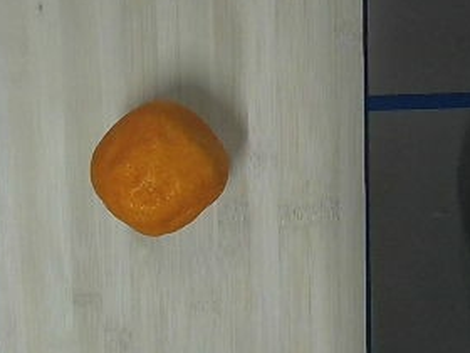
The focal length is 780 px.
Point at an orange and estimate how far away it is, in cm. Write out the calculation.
Location: (161, 168)
Edge pixels: (110, 212), (207, 123)
Size in the image = sqrt((207 - 110)**2 + (212 - 123)**2) = 132 px
Real size ~ 7.6 cm
Distance = focal length * real size / size in the image = 780 * 7.6 / 132 = 44.9 cm
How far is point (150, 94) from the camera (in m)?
0.491
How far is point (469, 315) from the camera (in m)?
0.511
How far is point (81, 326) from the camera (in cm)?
50.9
